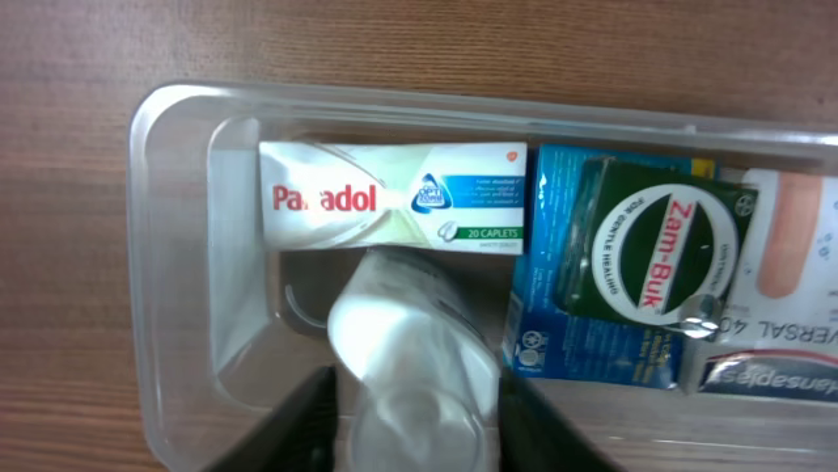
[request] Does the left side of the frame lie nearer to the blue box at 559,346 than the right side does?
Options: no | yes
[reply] no
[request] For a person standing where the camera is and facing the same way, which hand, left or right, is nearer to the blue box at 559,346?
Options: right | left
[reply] right
